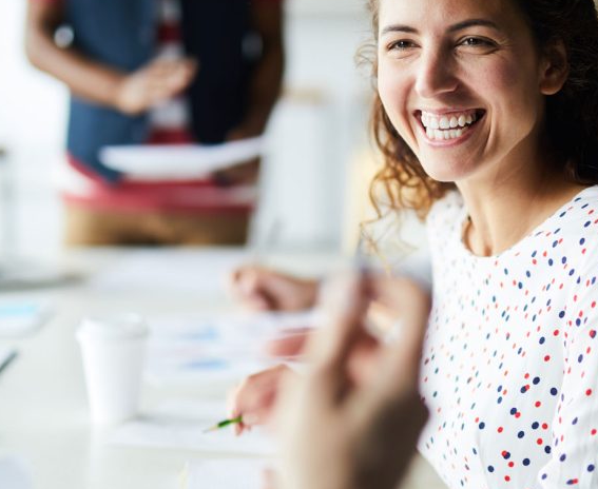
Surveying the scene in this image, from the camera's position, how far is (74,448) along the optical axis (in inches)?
49.0

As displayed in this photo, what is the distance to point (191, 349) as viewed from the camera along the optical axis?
1.61 metres

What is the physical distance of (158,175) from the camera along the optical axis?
2.31 m

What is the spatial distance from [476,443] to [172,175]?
53.5 inches

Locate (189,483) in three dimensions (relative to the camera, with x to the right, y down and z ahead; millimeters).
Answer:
(-104, 226, 1134)

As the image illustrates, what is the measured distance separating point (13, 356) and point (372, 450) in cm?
115

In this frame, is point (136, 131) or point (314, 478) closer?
point (314, 478)

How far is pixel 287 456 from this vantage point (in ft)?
1.64

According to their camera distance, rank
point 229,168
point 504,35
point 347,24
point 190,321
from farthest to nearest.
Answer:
point 347,24 → point 229,168 → point 190,321 → point 504,35

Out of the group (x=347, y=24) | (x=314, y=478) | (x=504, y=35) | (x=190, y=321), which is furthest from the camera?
(x=347, y=24)

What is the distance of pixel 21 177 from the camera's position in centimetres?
589

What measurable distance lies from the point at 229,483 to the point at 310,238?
4649mm

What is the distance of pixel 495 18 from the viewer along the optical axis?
3.60ft

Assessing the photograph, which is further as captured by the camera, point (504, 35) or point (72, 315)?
point (72, 315)

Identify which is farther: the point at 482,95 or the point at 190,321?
the point at 190,321

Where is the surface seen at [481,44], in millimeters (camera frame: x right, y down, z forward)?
(171, -187, 1110)

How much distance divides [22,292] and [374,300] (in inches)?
58.4

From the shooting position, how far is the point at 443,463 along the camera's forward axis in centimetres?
116

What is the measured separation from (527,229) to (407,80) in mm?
187

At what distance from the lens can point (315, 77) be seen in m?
5.61

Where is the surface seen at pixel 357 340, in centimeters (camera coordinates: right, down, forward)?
(2, 4, 50)

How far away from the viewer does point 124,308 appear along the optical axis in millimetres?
1835

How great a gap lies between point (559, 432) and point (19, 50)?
5.28 meters
